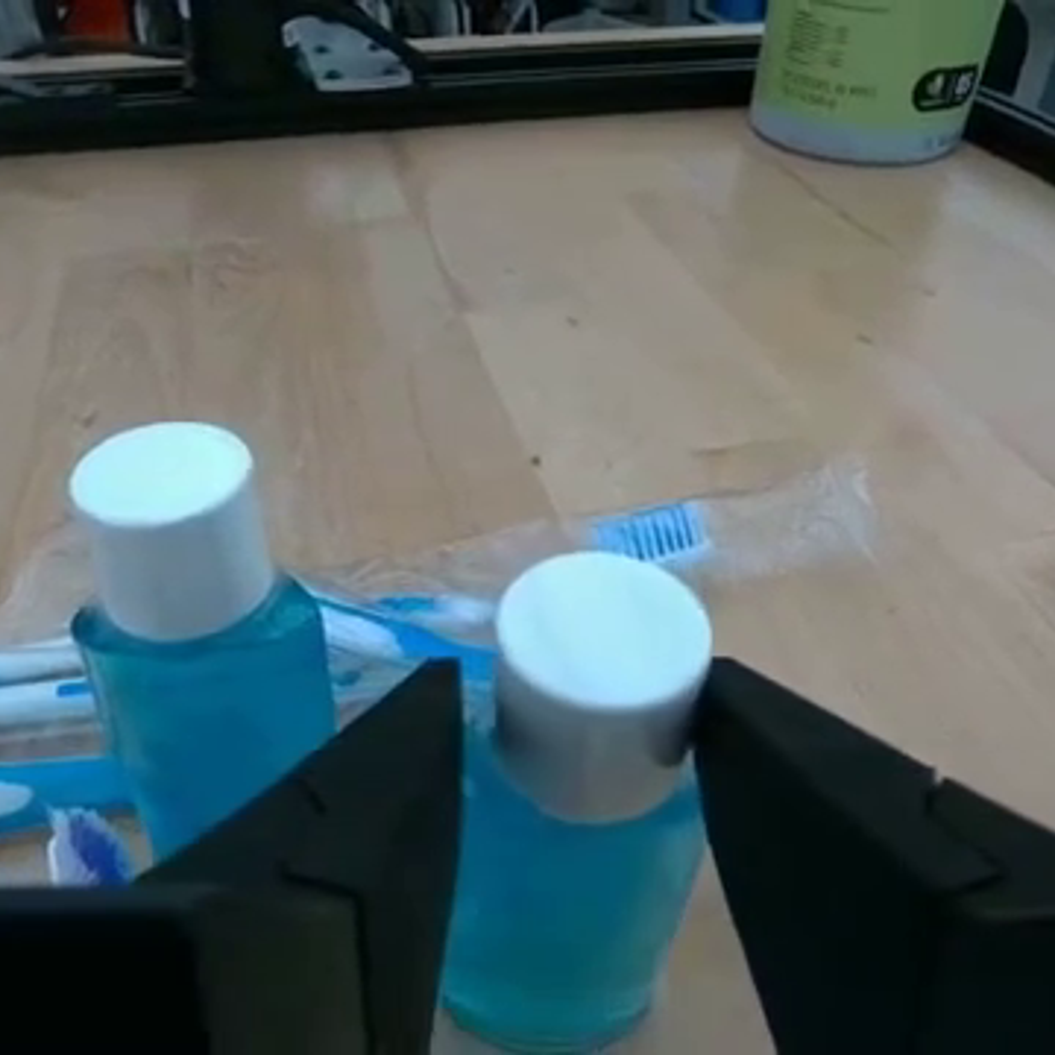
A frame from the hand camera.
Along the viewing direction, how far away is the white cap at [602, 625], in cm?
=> Close to 9.8 centimeters.
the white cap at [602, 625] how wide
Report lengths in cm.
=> I'd put it at 2.0 centimeters.
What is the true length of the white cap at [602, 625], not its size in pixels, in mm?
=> About 28 millimeters.
